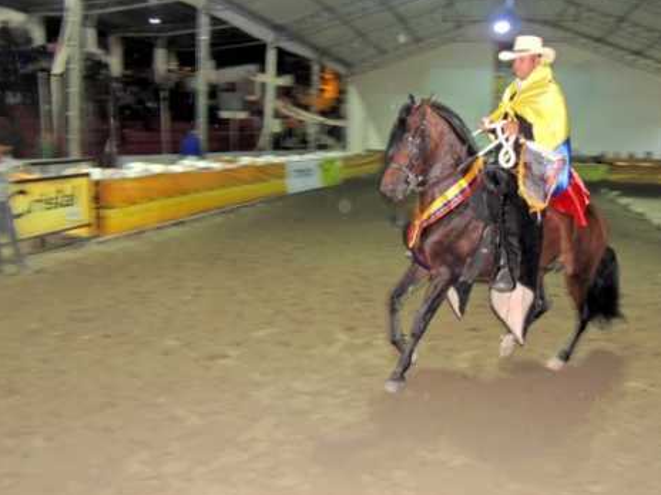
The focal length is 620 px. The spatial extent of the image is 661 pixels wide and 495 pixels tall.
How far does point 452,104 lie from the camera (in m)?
33.2

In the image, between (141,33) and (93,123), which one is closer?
(93,123)

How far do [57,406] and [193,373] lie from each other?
3.32 ft

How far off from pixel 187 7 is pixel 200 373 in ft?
61.4

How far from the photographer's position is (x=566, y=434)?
4012mm

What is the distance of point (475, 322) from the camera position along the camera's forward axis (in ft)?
21.6

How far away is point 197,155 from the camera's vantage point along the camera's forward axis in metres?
17.7

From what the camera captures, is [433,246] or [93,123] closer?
[433,246]

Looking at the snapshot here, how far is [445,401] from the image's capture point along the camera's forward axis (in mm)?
4537

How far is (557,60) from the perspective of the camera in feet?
105

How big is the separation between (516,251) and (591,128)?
31418mm

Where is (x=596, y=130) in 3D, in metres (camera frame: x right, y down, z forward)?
(14.50, -6.41, 32.62)

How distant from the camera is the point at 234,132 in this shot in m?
23.5

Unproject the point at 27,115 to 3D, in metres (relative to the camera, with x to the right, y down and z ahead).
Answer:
(-7.62, -3.34, 16.03)

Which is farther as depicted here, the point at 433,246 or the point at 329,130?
the point at 329,130

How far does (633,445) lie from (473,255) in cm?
168

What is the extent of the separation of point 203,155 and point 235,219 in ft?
16.1

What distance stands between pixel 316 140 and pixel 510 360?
84.0ft

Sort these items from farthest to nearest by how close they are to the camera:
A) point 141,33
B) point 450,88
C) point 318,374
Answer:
point 450,88 > point 141,33 > point 318,374

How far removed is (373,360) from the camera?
5378 millimetres

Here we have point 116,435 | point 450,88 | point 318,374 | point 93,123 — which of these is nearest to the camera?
point 116,435

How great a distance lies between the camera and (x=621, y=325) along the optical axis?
21.1ft

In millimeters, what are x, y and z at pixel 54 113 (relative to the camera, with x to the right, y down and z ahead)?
(-5758, -2830, 13256)
